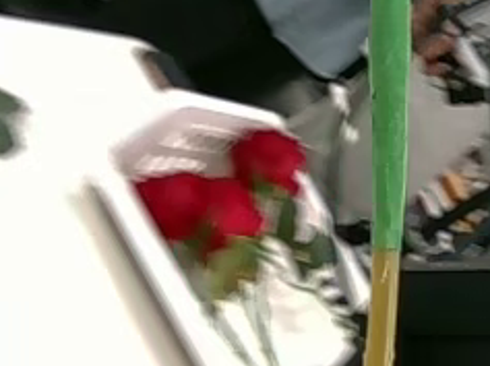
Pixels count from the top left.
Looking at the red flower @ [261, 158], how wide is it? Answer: around 8.3 cm
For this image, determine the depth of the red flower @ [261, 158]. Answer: around 88.9 cm
